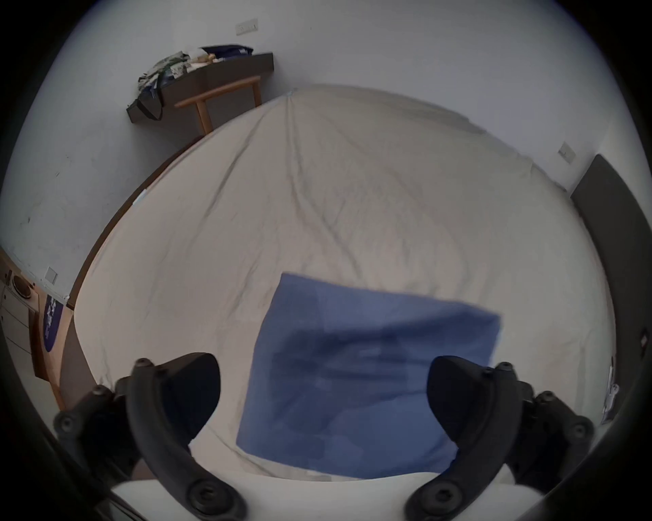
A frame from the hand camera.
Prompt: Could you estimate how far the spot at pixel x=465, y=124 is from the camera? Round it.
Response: 64cm

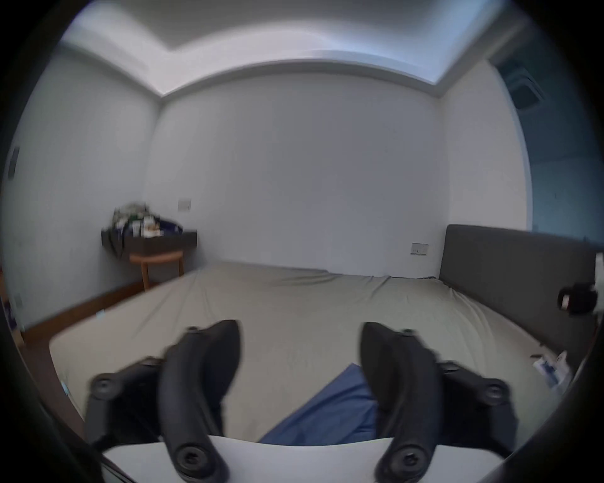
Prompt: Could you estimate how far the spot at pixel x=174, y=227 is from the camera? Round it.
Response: 126cm

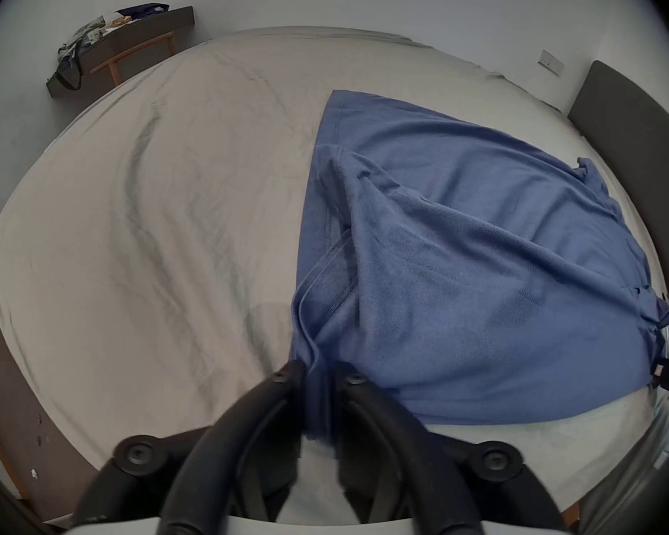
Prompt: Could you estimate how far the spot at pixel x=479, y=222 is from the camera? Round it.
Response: 18cm

